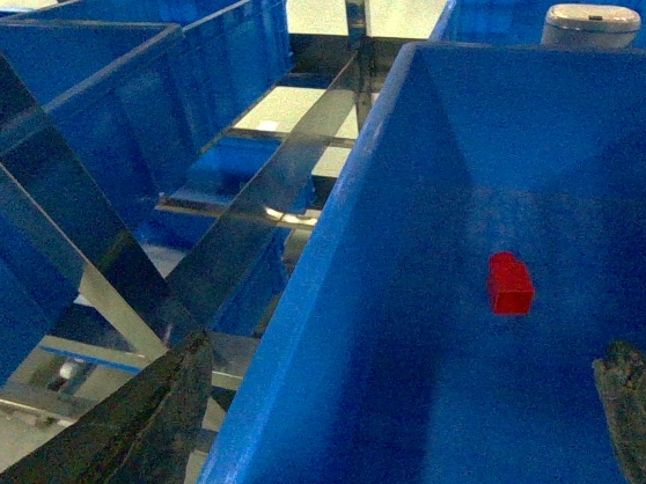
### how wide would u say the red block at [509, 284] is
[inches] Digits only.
1.6

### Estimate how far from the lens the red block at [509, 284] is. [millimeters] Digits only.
412

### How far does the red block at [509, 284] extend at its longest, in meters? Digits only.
0.059

